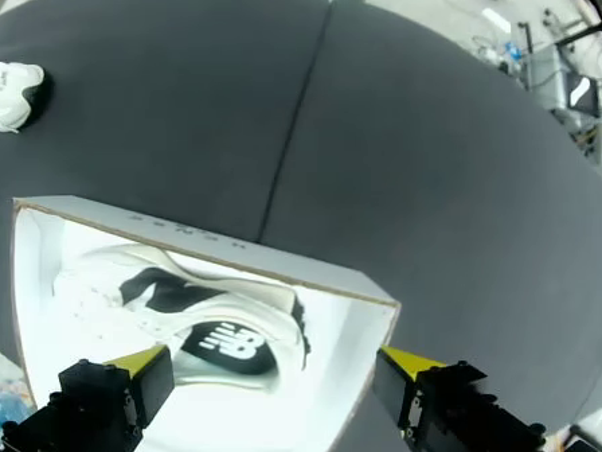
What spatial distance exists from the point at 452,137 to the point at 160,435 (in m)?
0.550

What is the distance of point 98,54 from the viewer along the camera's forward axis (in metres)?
0.256

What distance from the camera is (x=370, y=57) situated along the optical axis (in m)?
0.293

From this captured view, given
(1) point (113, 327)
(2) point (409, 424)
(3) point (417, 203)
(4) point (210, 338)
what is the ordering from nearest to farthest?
(2) point (409, 424)
(1) point (113, 327)
(4) point (210, 338)
(3) point (417, 203)

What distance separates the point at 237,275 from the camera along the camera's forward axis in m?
0.288

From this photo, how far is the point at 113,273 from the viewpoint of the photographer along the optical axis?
0.233 meters

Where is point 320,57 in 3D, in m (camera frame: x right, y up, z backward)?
(0.026, 0.196, -0.288)

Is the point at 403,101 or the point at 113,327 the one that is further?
the point at 403,101

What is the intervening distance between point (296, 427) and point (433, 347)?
21.5 cm

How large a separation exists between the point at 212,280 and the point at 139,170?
15.1 centimetres

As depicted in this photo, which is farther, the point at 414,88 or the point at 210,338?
the point at 414,88

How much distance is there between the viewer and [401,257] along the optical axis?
314 millimetres

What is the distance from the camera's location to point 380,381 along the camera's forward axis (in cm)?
10.0

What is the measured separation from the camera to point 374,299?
0.690ft

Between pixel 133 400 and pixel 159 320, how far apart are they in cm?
15.1

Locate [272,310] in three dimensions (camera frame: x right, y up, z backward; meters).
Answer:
(-0.025, -0.074, -0.240)

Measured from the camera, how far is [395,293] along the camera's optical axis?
317 mm

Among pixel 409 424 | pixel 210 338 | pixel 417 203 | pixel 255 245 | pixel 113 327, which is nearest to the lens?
pixel 409 424

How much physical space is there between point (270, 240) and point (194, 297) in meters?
0.106

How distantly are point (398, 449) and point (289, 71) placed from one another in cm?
57.8

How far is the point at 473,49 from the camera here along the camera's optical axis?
306mm

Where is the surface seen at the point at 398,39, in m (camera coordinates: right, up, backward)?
(0.130, 0.240, -0.294)

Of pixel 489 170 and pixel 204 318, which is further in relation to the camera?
pixel 489 170
